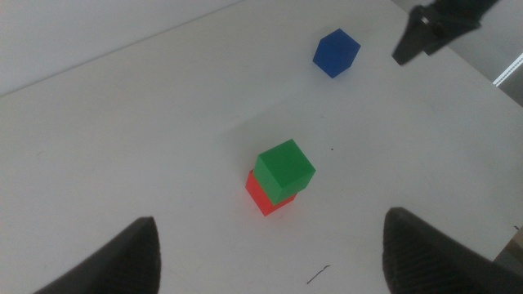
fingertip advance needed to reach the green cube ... 28.9cm
